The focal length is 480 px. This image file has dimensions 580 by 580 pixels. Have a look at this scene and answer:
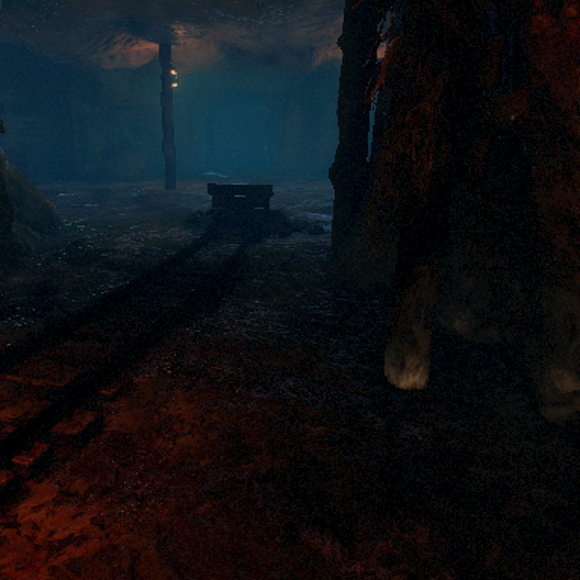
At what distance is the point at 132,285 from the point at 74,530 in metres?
3.00

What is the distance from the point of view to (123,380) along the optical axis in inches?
117

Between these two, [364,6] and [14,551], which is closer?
[14,551]

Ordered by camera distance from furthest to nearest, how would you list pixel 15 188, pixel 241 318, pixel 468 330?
pixel 15 188
pixel 241 318
pixel 468 330

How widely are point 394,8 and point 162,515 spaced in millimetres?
2706

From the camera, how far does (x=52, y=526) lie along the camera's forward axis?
6.61 ft

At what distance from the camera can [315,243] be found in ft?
23.8

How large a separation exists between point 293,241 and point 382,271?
116 inches

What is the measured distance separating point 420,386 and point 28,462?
236 centimetres

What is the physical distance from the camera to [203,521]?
2086 millimetres

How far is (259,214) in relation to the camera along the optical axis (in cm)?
882

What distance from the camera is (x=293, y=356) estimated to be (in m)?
3.46

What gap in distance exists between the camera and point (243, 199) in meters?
8.75

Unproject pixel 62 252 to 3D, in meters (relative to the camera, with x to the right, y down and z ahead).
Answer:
(-3.09, -0.51, 6.42)

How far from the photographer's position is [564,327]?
9.06 feet

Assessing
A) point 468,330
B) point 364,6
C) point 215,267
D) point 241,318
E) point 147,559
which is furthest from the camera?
point 215,267

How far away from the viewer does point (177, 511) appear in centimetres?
214

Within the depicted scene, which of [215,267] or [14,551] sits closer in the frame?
[14,551]

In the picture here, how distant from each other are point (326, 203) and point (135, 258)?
26.9 feet

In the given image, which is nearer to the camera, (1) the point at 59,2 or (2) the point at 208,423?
(2) the point at 208,423

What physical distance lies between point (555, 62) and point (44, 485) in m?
3.24

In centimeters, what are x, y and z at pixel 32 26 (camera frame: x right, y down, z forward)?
(-724, -737, 1335)

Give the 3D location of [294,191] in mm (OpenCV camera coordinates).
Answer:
(109, -3548, 17626)
